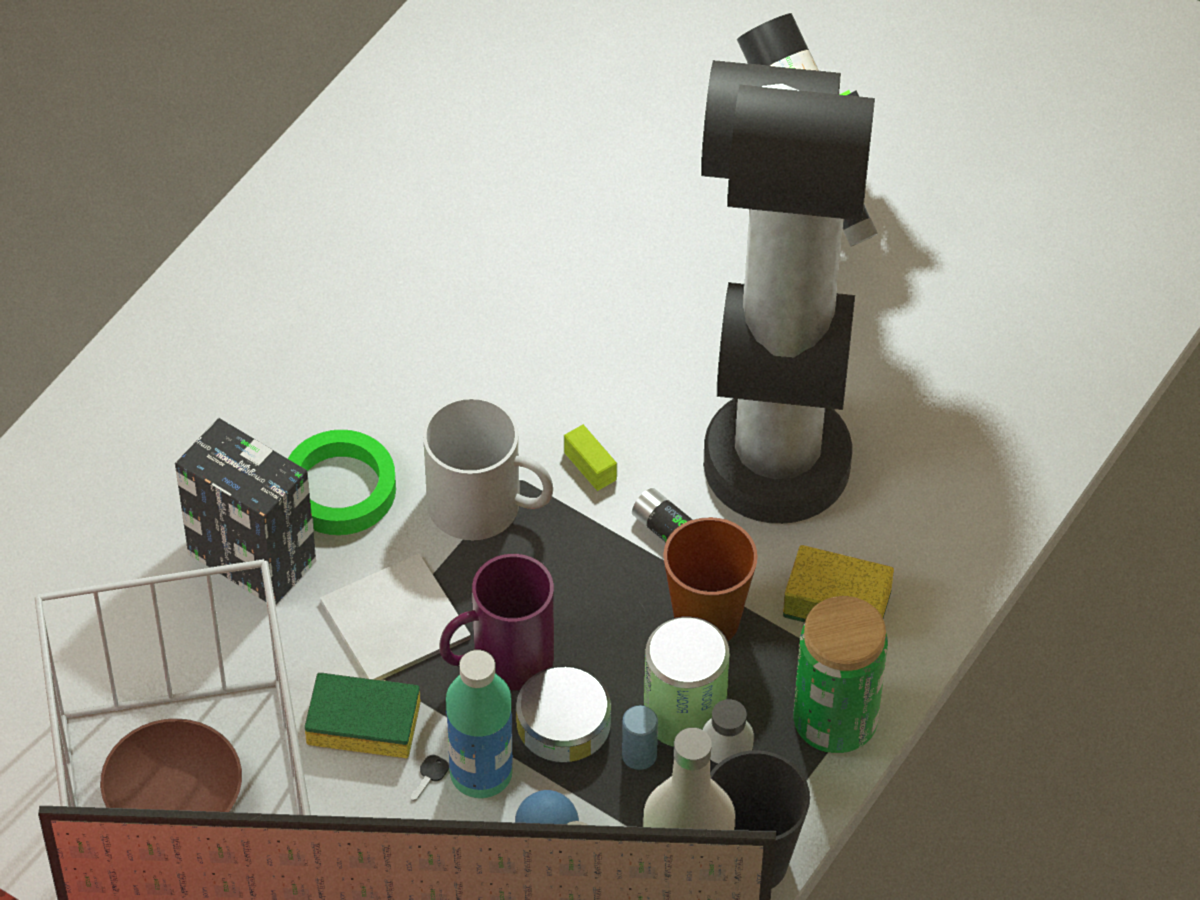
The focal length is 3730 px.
[request] The bowl at [172, 768] is how far from the camera, in meters? Number only.
[reply] 3.34
[request] Looking at this photo, what's the depth of the mug at [509, 618], in meters? Number only.
[reply] 3.43
[request] At what distance from the camera does pixel [16, 791] appear, in meters? Number only.
[reply] 3.33
[request] I want to know how far the jar at [840, 674] is from pixel [468, 494]. (Unit: meters) Number only.
[reply] 0.41
[request] I'm wondering how far the mug at [509, 618] is from the can at [685, 675]. (Unit: meters) Number only.
[reply] 0.22
[request] Please tell me whether the jar at [840, 674] or pixel [106, 288] is farther from the camera.
[reply] pixel [106, 288]
[request] What distance is pixel [277, 807] from the camera at, in meters? Number only.
[reply] 3.32
